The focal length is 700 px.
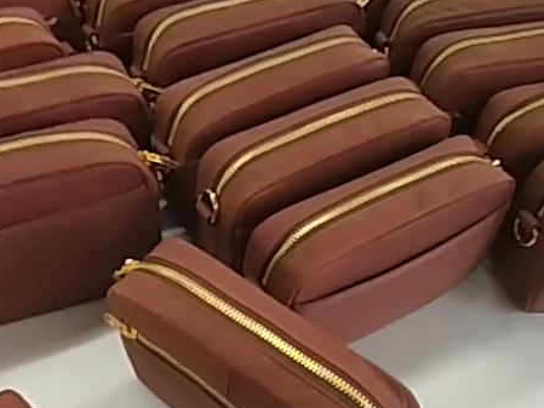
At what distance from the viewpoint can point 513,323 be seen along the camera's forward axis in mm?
520

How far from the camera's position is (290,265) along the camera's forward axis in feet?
1.361

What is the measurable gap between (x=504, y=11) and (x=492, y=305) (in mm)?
234

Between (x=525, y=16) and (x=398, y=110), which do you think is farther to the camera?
(x=525, y=16)

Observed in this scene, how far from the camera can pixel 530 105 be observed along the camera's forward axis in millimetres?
504

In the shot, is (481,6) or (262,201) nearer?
(262,201)

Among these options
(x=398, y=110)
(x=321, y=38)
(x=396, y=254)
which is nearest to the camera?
(x=396, y=254)

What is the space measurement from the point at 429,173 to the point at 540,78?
5.89 inches

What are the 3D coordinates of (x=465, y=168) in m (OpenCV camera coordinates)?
(0.124, -0.022, 0.448)

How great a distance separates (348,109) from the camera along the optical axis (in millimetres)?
496

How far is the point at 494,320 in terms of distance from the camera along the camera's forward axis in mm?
524

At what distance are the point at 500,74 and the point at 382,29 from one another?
122 mm

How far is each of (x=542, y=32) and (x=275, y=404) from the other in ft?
1.224

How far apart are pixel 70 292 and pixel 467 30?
0.358 meters

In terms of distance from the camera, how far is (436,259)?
467mm

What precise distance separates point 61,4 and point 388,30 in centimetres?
26.8

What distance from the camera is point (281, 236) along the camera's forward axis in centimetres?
42.1

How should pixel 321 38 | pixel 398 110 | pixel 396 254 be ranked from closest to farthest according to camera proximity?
pixel 396 254
pixel 398 110
pixel 321 38

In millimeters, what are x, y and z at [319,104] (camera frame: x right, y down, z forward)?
(33, -68, 499)

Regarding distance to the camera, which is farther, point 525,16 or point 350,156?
point 525,16

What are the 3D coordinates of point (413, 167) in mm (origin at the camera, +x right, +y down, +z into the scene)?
(91, -23, 453)

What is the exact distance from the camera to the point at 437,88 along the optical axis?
0.539 meters

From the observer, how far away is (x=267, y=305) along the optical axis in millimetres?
383
